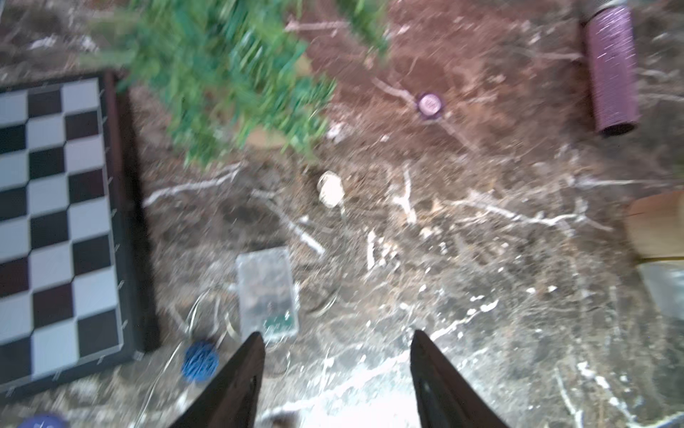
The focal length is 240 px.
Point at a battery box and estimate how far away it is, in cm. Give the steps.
Location: (267, 292)
Edge pixels: (238, 298), (297, 292)
Size in pixels = √((297 - 238)² + (298 - 292)²) = 59 px
Physical size ≈ 5.6 cm
Depth = focal length × physical size / size in pixels = 240 × 5.6 / 59 = 22.8 cm
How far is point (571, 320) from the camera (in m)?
0.277
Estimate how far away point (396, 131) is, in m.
0.314
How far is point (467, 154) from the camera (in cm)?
31.7
